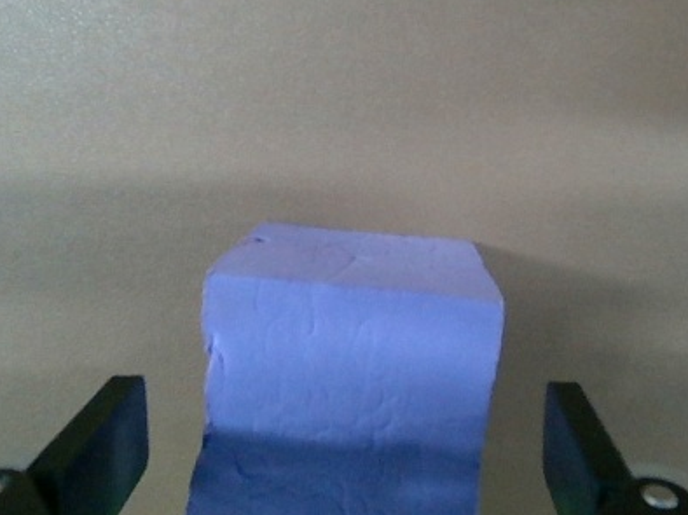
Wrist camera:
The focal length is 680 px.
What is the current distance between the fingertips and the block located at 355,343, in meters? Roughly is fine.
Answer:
0.05 meters
